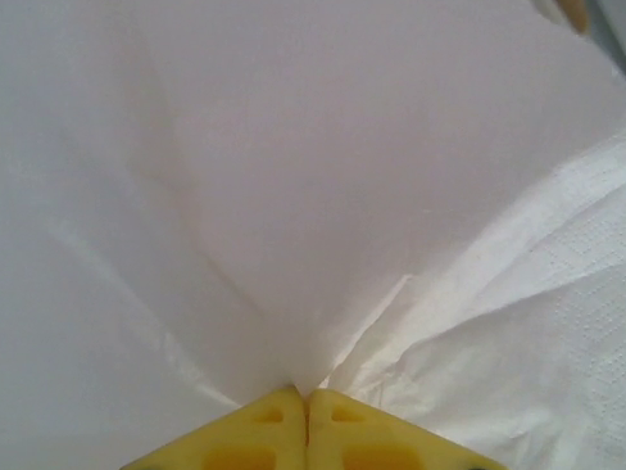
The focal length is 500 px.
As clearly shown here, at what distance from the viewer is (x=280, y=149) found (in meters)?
0.162

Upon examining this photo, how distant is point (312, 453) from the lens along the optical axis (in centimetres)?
6.8

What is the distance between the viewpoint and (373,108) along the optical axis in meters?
0.165

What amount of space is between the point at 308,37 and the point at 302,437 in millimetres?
135

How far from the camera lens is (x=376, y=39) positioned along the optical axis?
0.169 m

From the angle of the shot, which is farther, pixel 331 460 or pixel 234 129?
pixel 234 129

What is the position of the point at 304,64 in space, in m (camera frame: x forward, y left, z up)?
(0.166, 0.003, 0.057)

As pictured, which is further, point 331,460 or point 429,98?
point 429,98

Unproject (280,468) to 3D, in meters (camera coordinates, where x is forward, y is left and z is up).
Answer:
(0.067, 0.004, -0.031)

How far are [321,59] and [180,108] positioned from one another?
5.0cm

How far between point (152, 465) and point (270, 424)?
1.9 cm

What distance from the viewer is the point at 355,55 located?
16.8 cm

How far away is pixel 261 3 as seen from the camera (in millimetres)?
168

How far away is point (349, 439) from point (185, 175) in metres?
0.111

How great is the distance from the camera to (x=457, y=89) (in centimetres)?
16.5

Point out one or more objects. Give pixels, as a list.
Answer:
- white napkin (280,179)

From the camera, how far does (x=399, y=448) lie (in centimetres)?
7.1
